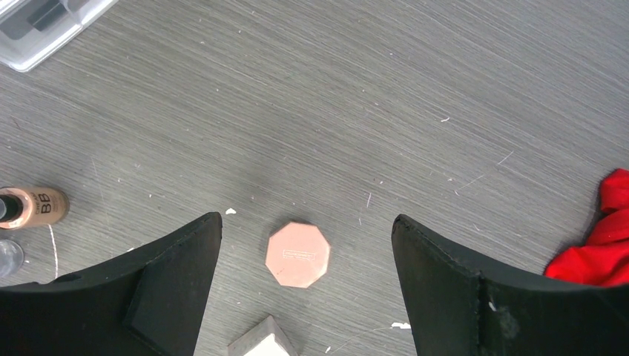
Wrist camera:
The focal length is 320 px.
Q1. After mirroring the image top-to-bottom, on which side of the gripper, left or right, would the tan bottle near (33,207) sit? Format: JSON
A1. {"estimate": "left"}

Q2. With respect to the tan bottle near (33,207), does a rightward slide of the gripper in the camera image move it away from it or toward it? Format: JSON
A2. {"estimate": "away from it"}

